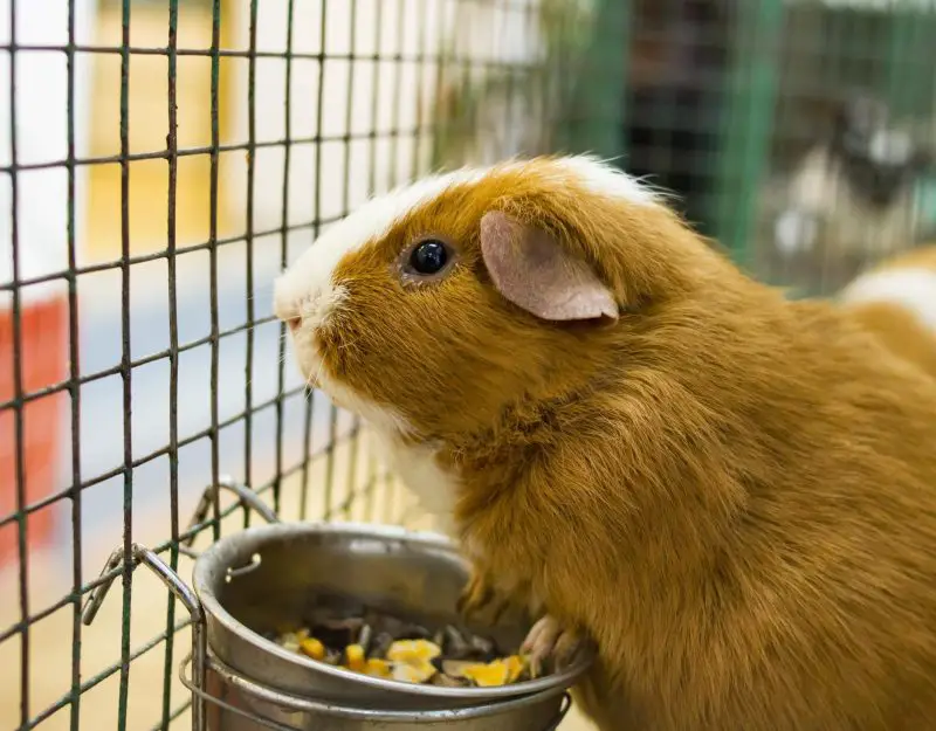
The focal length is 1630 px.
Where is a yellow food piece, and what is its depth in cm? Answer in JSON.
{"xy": [413, 652], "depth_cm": 40.9}
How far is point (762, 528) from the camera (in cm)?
37.9
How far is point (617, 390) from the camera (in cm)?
37.4
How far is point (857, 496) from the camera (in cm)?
38.4
